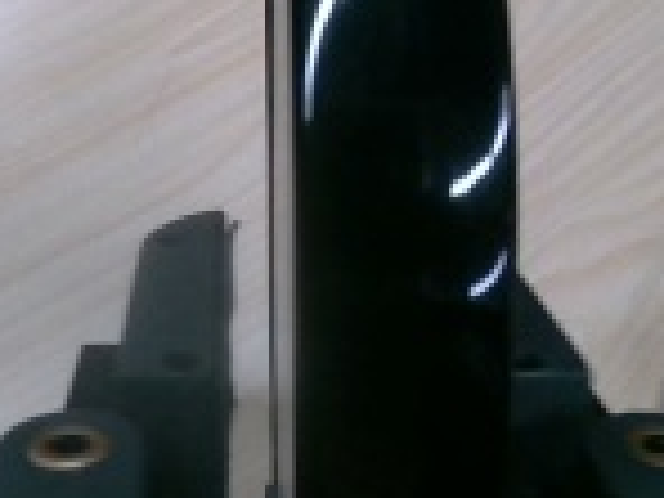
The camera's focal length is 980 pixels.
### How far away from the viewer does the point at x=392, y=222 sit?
6.1 cm

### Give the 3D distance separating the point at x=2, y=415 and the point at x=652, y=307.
23.4 cm

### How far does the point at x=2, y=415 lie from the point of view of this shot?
28.5 cm

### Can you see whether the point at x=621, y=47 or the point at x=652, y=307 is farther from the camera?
the point at x=621, y=47

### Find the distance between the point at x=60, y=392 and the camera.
29.4 cm

